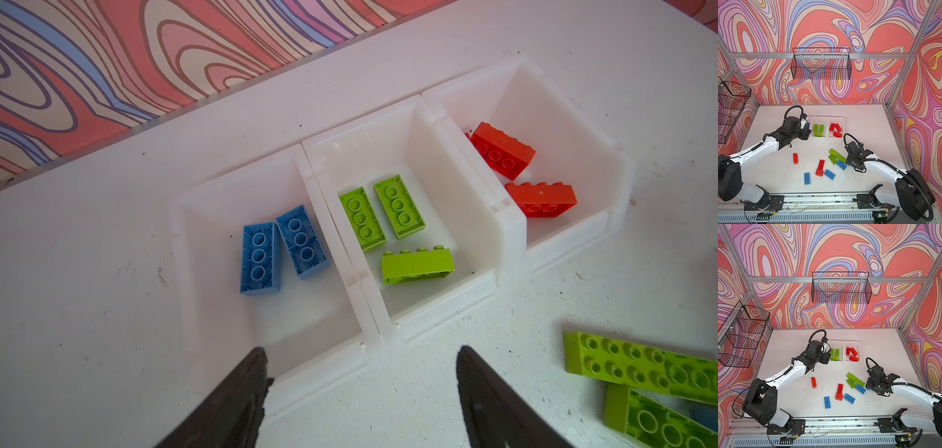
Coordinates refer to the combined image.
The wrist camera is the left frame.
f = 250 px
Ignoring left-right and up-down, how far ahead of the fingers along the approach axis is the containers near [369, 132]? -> Around 18.5 cm to go.
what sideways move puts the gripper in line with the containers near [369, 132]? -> From here, 1.1 cm to the right.
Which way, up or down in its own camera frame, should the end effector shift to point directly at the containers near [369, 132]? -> Up, toward the containers near [369, 132].
